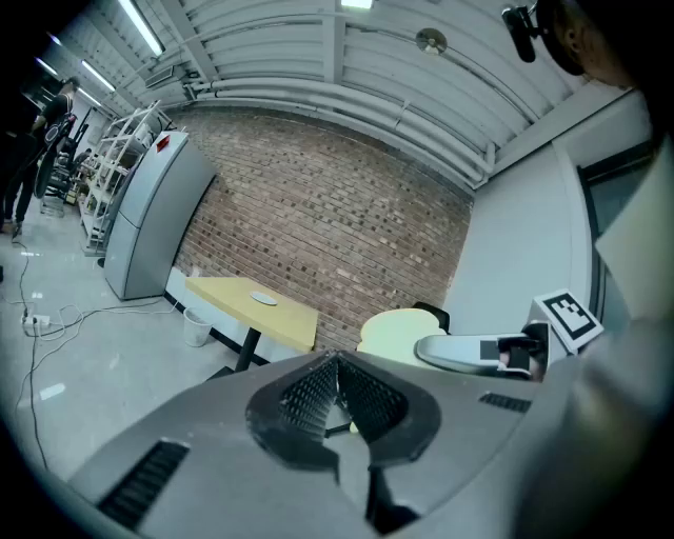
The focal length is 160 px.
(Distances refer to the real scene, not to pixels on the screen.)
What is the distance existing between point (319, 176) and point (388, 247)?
0.96 metres

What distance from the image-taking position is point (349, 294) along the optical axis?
1.39 metres

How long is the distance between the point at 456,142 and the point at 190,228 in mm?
2929

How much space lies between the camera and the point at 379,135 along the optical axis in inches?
56.34

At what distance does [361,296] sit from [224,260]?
1.36m

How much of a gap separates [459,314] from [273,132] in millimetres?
2739

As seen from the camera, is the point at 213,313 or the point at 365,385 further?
the point at 213,313

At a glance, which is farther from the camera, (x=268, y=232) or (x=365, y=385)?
(x=268, y=232)

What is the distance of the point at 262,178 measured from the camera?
55.72 inches

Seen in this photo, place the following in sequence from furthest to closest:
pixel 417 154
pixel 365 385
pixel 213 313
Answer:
1. pixel 417 154
2. pixel 213 313
3. pixel 365 385

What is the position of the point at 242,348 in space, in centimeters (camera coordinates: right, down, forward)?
(-58.2, 49.0, 84.5)

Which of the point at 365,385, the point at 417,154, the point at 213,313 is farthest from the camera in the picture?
the point at 417,154

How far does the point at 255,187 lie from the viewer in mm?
1410

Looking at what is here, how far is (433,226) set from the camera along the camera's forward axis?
4.708ft

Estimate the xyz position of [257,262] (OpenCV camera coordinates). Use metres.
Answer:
(-0.731, -0.070, 1.380)

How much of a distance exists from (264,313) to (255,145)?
1890 millimetres

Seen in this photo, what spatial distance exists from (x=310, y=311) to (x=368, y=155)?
1.63 metres

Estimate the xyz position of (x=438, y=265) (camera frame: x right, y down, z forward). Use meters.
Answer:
(1.012, -0.043, 1.423)

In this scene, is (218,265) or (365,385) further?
(218,265)

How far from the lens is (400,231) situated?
142.1cm

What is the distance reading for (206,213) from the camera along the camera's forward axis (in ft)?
4.58

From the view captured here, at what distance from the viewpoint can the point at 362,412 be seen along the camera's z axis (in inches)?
3.07

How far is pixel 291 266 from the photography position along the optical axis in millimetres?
1383
